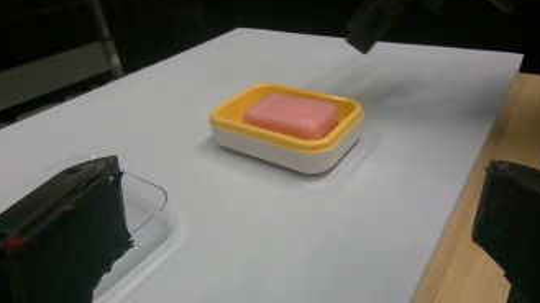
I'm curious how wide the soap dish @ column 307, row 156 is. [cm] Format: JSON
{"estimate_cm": 13.6}
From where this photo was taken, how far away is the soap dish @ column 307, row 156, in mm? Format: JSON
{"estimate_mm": 287}
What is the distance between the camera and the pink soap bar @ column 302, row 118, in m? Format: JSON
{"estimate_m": 0.305}
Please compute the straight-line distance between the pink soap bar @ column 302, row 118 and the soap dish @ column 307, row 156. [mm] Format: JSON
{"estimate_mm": 37}
